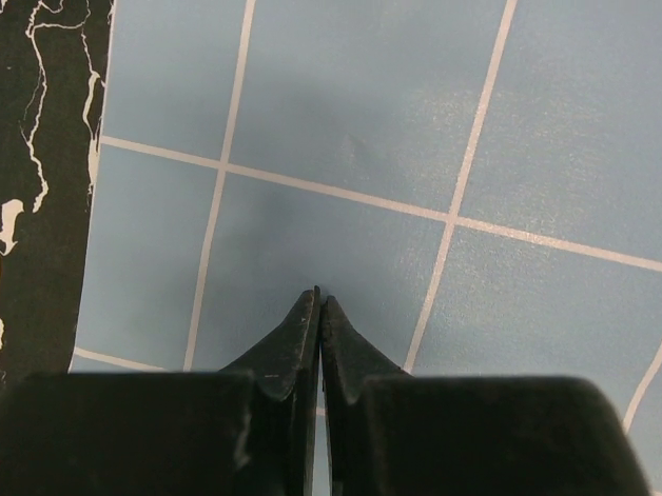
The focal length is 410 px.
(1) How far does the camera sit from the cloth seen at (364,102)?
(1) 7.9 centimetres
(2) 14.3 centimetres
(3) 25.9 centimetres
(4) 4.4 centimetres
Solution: 2
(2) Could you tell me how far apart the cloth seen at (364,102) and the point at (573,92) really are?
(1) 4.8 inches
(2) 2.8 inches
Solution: 2
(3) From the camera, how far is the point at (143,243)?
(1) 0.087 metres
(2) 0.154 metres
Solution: 2
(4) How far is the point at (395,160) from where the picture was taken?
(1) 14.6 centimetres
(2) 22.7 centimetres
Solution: 1
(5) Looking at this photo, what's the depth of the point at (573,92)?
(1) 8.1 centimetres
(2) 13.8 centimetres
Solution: 2
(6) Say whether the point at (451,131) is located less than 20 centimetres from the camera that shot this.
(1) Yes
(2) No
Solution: 1
